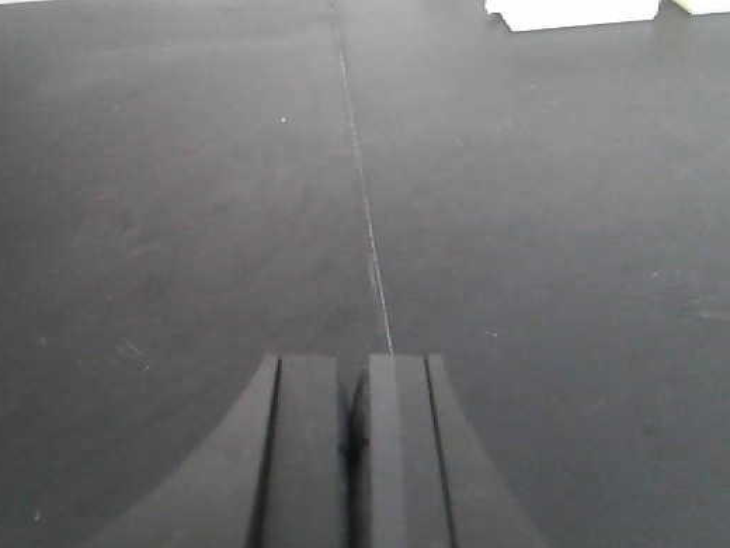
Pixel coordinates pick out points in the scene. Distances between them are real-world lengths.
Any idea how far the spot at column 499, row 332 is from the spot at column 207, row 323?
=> ~14 cm
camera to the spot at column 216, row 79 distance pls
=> ~56 cm
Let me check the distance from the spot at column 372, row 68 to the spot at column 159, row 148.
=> ~19 cm
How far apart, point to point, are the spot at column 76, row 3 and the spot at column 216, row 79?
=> ~29 cm
